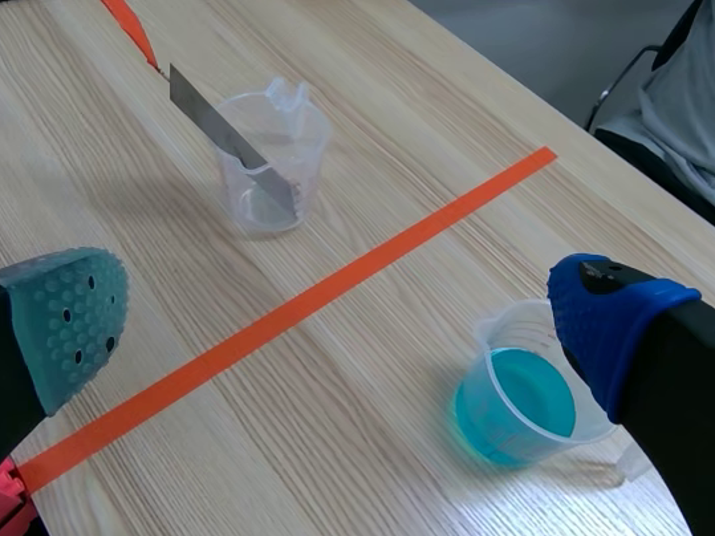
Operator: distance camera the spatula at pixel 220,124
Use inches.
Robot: Somewhere near 15.3 in.
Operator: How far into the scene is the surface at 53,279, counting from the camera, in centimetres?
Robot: About 9.2 cm.
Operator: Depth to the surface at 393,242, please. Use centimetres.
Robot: About 45.7 cm from the camera.
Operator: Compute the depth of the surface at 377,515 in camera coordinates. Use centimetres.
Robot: 33.3 cm or so.
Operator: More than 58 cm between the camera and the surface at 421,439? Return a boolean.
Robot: False
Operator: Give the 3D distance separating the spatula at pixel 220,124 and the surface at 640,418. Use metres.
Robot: Estimated: 0.363 m.
